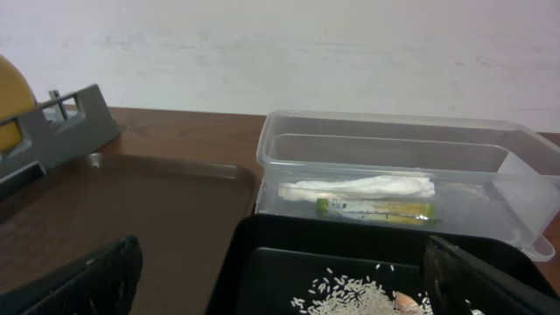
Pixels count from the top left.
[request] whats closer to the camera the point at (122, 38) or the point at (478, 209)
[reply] the point at (478, 209)
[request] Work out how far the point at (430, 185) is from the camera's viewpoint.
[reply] 11.5 inches
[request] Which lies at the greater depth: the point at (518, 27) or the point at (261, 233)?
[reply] the point at (518, 27)
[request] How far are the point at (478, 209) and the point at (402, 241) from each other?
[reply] 4.3 inches
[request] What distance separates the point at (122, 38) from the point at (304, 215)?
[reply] 20.6 inches
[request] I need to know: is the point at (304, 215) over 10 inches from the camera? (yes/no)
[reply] yes
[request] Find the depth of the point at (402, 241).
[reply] 11.1 inches
